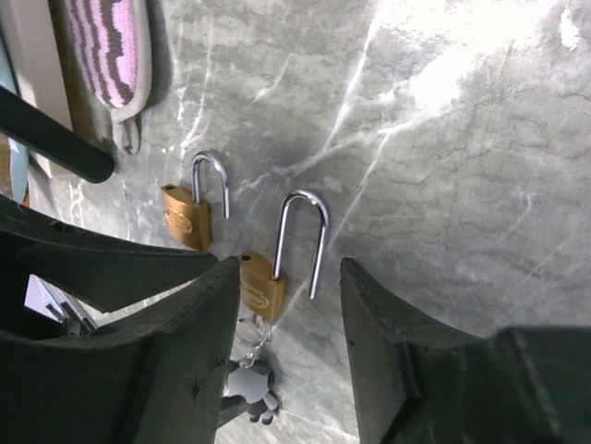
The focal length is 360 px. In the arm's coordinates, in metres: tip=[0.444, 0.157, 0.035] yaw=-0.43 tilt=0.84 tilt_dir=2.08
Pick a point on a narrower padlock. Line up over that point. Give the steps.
Narrower padlock: at (261, 279)
Going straight down, the gripper lands at: (318, 249)
Offset right in the image ~ -0.030 m
Offset up in the image ~ -0.026 m
Image right, in the arm's axes = (cos(yaw), sin(yaw)) = (cos(-0.43), sin(-0.43)) = (0.909, -0.417)
Image up, in the arm's axes = (-sin(yaw), cos(yaw)) = (0.417, 0.909)
Move = offset right * image right + offset up * image up = -0.030 * (0.909, -0.417) + (-0.026) * (0.417, 0.909) = (-0.038, -0.011) m
Goal = tip + move = (0.444, 0.157) + (-0.038, -0.011) = (0.406, 0.146) m
Distance to move = sqrt((-0.038)**2 + (-0.011)**2) = 0.040 m
Lined up to begin with (within 0.02 m)? 0.040 >= 0.02, so no
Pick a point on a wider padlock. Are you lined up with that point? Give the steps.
Wider padlock: at (186, 208)
Going straight down, the gripper lands at: (318, 249)
Offset right in the image ~ -0.090 m
Offset up in the image ~ -0.002 m
Image right, in the arm's axes = (cos(yaw), sin(yaw)) = (cos(-0.43), sin(-0.43)) = (0.909, -0.417)
Image up, in the arm's axes = (-sin(yaw), cos(yaw)) = (0.417, 0.909)
Move = offset right * image right + offset up * image up = -0.090 * (0.909, -0.417) + (-0.002) * (0.417, 0.909) = (-0.083, 0.036) m
Goal = tip + move = (0.444, 0.157) + (-0.083, 0.036) = (0.361, 0.193) m
Distance to move = sqrt((-0.083)**2 + 0.036**2) = 0.090 m
Lined up (within 0.02 m)? 0.090 >= 0.02, so no
